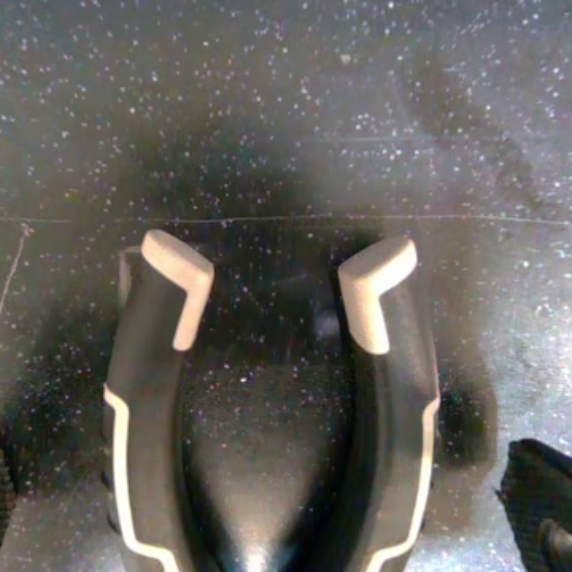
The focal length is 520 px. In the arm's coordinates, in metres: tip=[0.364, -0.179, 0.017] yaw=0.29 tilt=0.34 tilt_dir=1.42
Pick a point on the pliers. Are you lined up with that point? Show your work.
Pliers: pixel (367, 537)
Going straight down, the gripper lands at: (244, 469)
Error right in the image ≈ 0.020 m
Error up in the image ≈ -0.006 m
Image right, in the arm's axes = (cos(yaw), sin(yaw)) = (cos(0.29), sin(0.29)) = (0.958, 0.286)
Image up, in the arm's axes = (-sin(yaw), cos(yaw)) = (-0.286, 0.958)
Move = error right · image right + error up · image up = 0.020 · (0.958, 0.286) + (-0.006) · (-0.286, 0.958) = (0.021, 0.000) m
Goal = tip + move = (0.364, -0.179) + (0.021, 0.000) = (0.385, -0.179) m
Length of the move = √(0.021² + 0.000²) = 0.021 m
Lined up (within 0.02 m)? 0.021 ≥ 0.02, so no
